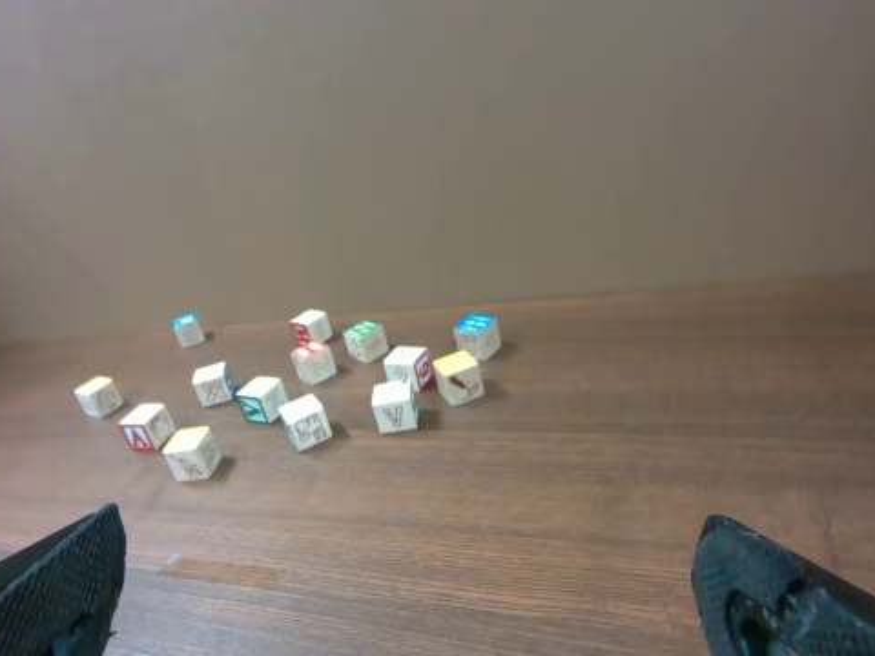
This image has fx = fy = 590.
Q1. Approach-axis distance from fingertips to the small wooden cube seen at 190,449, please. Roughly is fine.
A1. 30 centimeters

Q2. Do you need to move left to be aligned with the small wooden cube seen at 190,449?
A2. yes

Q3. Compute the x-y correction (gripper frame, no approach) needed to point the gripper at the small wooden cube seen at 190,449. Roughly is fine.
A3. left: 17 centimeters / down: 20 centimeters

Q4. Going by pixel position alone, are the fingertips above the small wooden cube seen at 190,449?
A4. no

